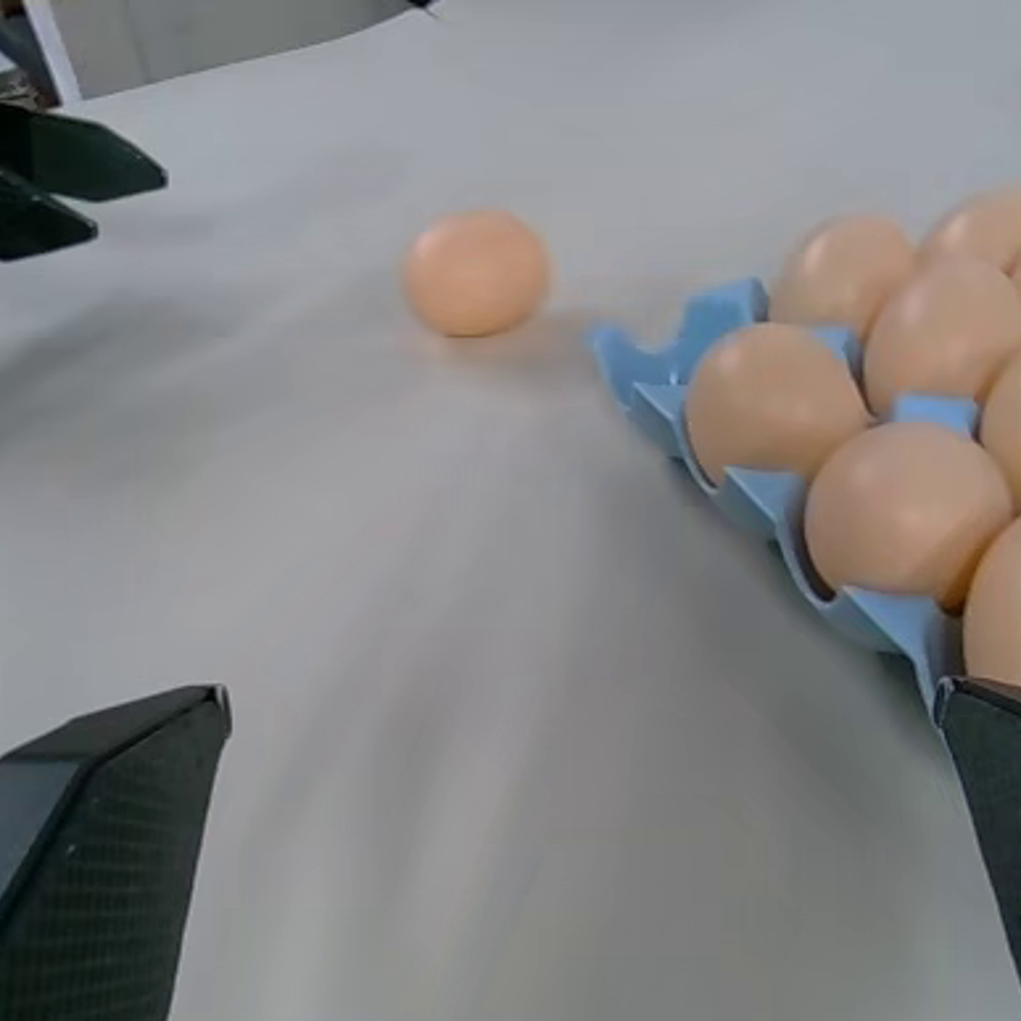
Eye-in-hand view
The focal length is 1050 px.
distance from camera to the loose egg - 33 centimetres
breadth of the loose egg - 5 centimetres
